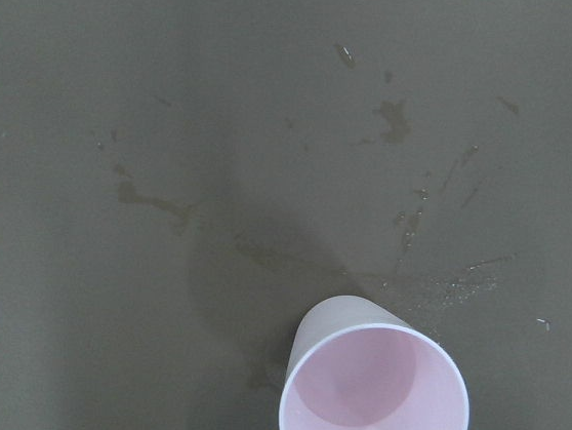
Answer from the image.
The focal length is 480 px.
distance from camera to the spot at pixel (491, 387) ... 28 centimeters
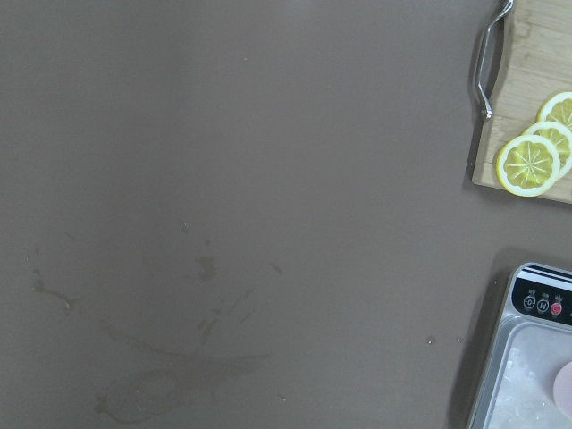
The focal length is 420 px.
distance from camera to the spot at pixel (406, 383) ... 41 centimeters
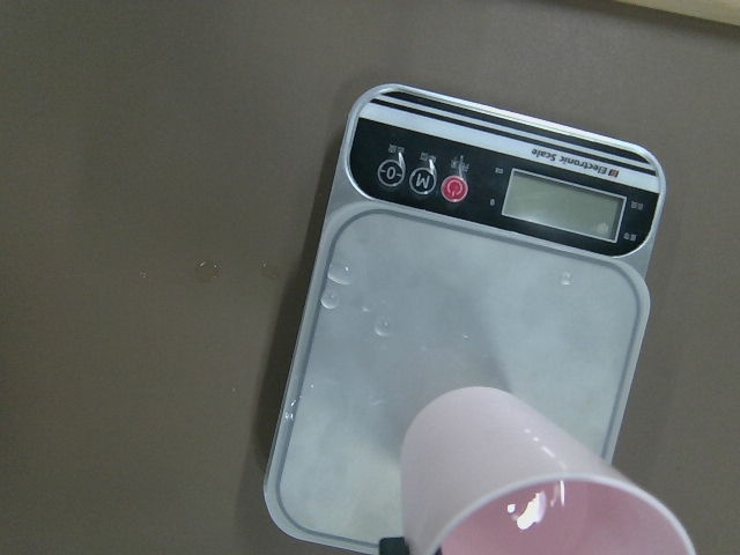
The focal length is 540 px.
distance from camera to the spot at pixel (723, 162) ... 27 centimeters
